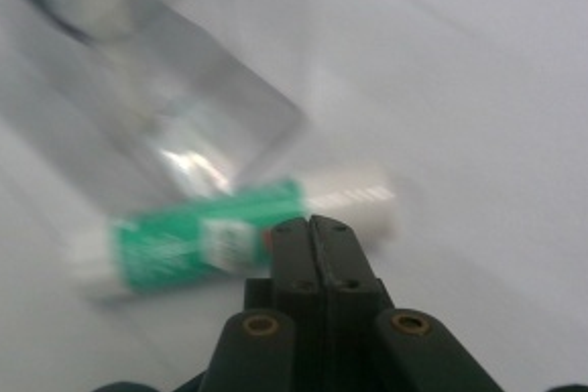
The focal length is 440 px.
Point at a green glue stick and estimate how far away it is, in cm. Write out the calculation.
Location: (159, 248)
Endpoints: (72, 269), (393, 194)
Apparent size = √((393 - 72)² + (269 - 194)²) = 330 px
Real size ≈ 10.5 cm
Distance from the camera = focal length × real size / apparent size = 440 × 10.5 / 330 = 14.0 cm
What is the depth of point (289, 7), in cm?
18.5
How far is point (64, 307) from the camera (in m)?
0.147
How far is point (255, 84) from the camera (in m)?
0.172
